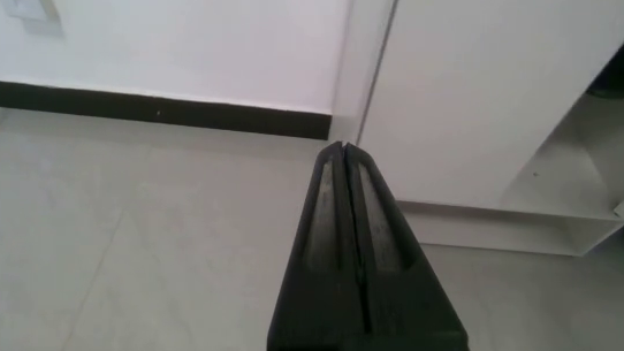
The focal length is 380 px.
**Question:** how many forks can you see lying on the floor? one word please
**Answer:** zero

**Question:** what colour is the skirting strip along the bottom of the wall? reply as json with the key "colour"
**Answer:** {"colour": "black"}

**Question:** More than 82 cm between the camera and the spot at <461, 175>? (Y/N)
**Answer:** N

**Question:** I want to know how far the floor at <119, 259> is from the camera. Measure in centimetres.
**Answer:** around 65.7 cm

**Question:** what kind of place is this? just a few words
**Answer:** indoors, a room with a tiled floor

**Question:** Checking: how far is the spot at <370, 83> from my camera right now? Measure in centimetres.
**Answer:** around 47.1 cm

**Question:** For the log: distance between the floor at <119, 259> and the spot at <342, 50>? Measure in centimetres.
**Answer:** around 57.2 cm

